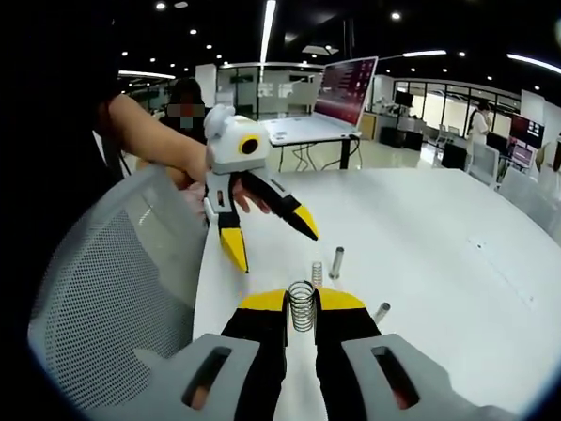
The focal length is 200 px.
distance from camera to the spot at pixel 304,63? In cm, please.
452.6

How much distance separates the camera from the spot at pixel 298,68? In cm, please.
457.4

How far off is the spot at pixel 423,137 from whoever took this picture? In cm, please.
409.7

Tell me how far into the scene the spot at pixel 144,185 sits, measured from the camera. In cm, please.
25.9

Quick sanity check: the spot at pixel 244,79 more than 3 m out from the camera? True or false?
true

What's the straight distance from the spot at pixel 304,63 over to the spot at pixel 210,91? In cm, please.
278.8

